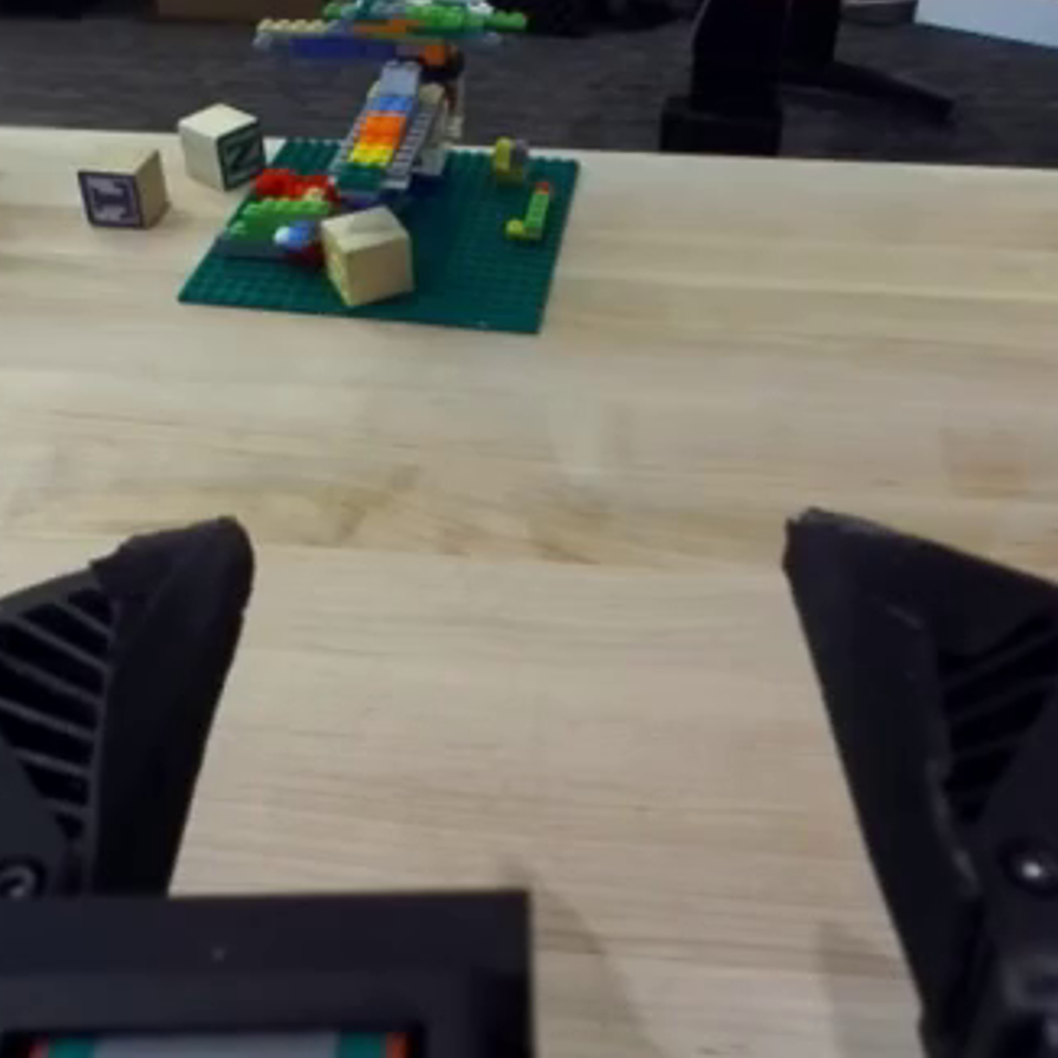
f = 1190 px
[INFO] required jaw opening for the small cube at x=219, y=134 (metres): 0.040
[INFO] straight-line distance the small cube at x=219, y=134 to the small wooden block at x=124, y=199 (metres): 0.058
